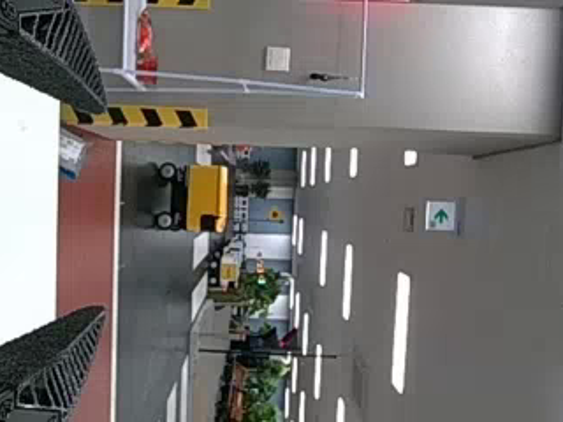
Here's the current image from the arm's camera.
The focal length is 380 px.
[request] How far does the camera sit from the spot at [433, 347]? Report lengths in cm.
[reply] 343.4cm
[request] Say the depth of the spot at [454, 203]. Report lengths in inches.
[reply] 120.1in
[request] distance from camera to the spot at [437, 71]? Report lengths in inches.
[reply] 80.6in
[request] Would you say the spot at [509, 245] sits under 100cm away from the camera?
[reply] no
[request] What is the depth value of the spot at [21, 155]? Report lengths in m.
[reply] 0.443m
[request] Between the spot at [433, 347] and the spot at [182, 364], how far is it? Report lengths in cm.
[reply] 383.2cm
